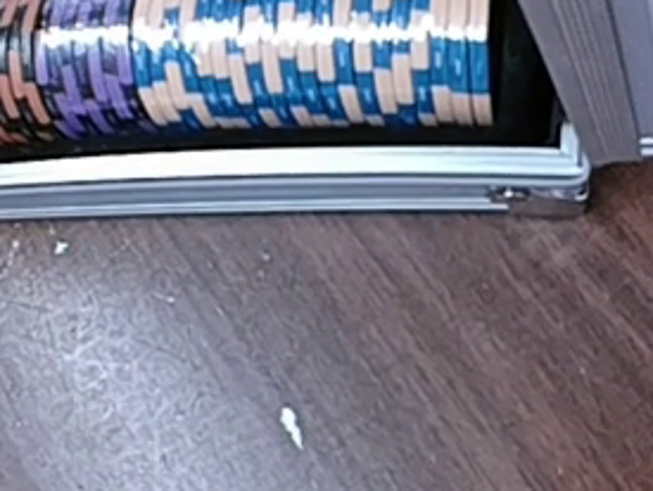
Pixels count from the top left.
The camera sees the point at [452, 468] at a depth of sixteen centimetres.
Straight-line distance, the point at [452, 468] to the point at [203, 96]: nine centimetres.
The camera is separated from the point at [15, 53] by sixteen centimetres.
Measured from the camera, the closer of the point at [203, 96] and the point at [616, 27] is the point at [616, 27].
